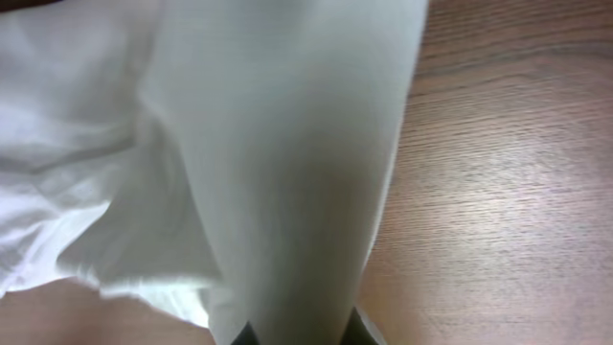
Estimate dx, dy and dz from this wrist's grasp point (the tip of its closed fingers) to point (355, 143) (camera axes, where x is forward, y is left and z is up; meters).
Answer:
(0.095, -0.032, 0.052)

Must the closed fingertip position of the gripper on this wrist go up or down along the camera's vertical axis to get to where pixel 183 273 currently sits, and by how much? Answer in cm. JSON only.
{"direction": "down", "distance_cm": 3.5}

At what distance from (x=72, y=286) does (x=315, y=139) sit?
269 millimetres

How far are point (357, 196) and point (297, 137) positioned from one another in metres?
0.056

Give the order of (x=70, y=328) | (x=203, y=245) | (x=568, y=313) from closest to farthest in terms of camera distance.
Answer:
(x=203, y=245)
(x=568, y=313)
(x=70, y=328)

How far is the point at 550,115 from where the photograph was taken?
0.171 m

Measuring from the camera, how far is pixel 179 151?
192 mm

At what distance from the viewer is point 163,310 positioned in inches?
11.15

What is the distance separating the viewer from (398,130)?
184mm

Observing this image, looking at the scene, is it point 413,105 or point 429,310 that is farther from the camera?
point 429,310

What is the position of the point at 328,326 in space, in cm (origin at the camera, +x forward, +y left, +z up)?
(6.0, -0.5, -3.0)

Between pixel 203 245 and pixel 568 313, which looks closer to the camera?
pixel 203 245

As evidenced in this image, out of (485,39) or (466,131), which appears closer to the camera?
(485,39)

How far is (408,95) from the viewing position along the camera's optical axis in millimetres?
174

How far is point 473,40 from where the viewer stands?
0.158 metres

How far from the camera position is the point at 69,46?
0.173 metres

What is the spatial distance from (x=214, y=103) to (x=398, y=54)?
0.107 meters

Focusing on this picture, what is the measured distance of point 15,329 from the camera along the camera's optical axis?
0.323m

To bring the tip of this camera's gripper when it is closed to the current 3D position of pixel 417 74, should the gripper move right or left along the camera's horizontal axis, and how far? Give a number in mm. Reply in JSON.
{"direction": "right", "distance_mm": 62}

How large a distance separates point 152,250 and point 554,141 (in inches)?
10.20

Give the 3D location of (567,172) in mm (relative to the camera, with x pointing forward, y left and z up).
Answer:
(186, -159, -1)

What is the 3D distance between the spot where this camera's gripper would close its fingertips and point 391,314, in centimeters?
19.7

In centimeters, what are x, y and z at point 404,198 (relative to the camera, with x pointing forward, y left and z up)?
(20.5, -6.7, -1.8)

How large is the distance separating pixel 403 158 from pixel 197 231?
141 mm

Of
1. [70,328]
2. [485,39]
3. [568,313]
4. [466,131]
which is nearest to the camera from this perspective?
[485,39]

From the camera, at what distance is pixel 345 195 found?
0.667ft

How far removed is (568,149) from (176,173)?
0.235 meters
